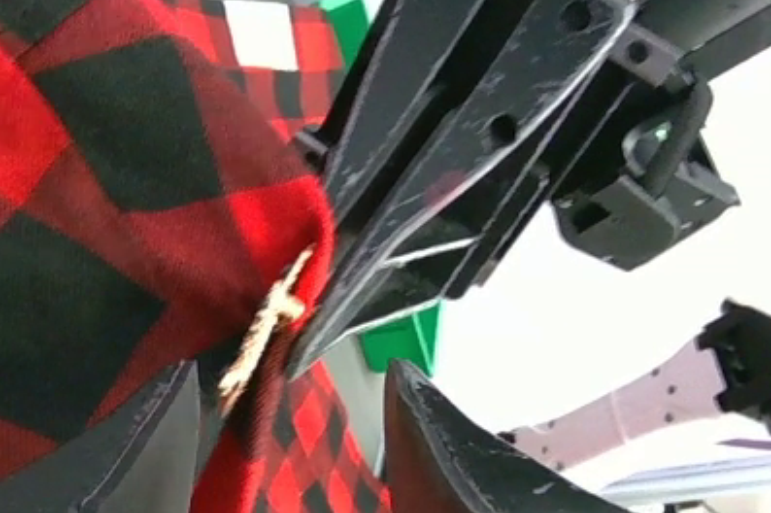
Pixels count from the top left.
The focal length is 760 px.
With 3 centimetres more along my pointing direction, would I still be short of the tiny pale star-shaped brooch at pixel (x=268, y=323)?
No.
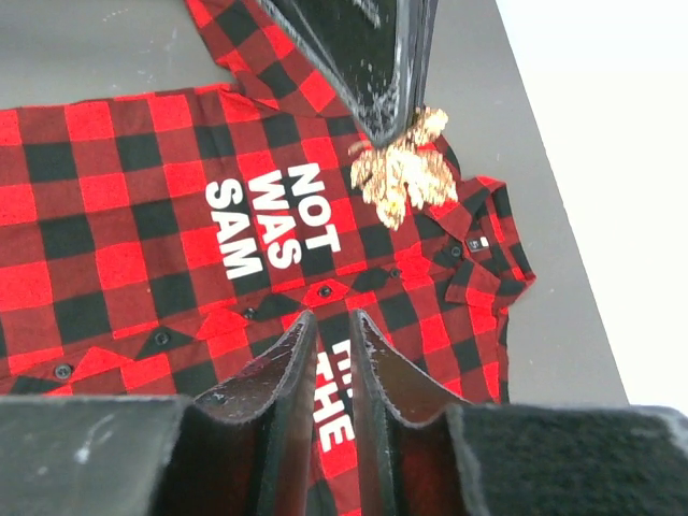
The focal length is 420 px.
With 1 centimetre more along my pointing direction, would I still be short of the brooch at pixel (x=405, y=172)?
Yes.
